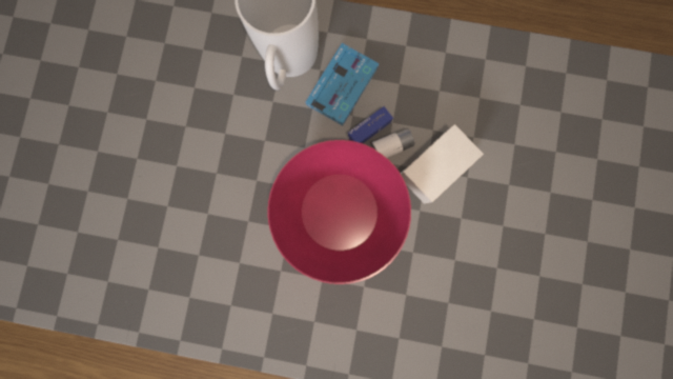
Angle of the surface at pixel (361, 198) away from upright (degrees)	90 degrees
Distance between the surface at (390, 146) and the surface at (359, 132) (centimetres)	4.4 cm
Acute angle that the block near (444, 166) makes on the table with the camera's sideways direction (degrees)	43 degrees
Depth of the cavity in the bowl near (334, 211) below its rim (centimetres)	6.5 cm
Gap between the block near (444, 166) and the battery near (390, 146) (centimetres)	1.4 cm
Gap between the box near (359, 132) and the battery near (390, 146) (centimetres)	0.8 cm
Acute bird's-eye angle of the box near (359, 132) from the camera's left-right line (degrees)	37 degrees
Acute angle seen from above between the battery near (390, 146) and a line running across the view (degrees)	23 degrees
